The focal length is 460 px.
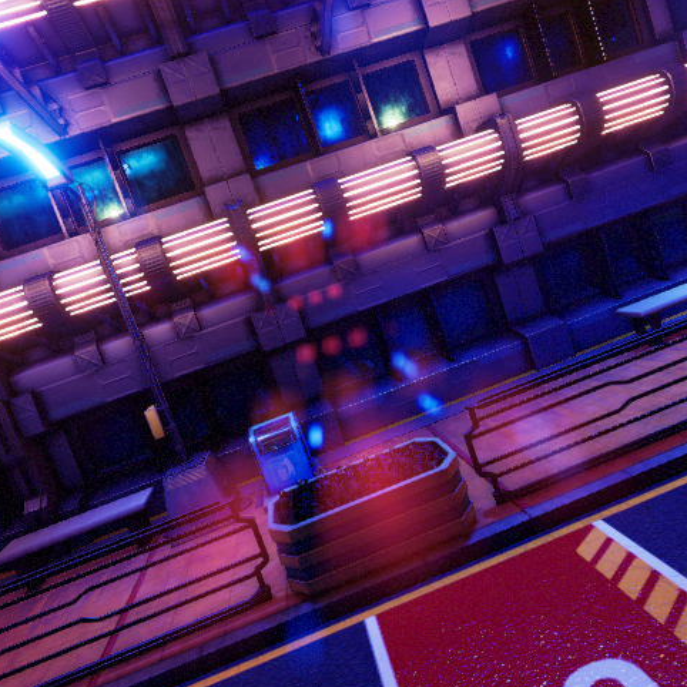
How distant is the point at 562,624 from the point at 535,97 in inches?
352

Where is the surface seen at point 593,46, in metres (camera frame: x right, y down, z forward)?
(5.22, -6.26, 9.48)

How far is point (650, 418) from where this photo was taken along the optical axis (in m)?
6.34

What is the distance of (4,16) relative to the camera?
6712 millimetres

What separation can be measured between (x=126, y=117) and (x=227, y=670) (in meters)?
8.42

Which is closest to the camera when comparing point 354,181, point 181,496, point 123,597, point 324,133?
point 123,597

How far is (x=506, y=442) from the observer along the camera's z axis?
6.98 m

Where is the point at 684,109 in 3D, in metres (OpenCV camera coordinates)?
(6.47, -4.49, 8.75)

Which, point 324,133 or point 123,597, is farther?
point 324,133

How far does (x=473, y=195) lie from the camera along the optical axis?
29.9 ft

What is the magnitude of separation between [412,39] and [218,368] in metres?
7.52

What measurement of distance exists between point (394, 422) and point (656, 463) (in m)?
4.59

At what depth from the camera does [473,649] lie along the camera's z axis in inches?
161

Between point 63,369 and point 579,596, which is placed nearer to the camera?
point 579,596

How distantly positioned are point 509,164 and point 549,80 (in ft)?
8.98

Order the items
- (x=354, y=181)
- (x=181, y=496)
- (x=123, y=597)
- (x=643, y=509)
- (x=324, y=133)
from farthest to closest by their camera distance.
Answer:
(x=324, y=133), (x=354, y=181), (x=181, y=496), (x=123, y=597), (x=643, y=509)

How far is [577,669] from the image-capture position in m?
3.67

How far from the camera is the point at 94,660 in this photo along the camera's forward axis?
5216mm

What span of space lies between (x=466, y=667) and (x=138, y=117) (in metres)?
9.13

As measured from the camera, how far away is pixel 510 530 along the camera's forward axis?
5152 millimetres

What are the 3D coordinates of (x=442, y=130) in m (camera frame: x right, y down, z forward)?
(1.91, -4.16, 8.73)

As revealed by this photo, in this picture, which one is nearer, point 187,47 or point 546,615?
point 546,615

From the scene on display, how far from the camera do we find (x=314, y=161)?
841cm
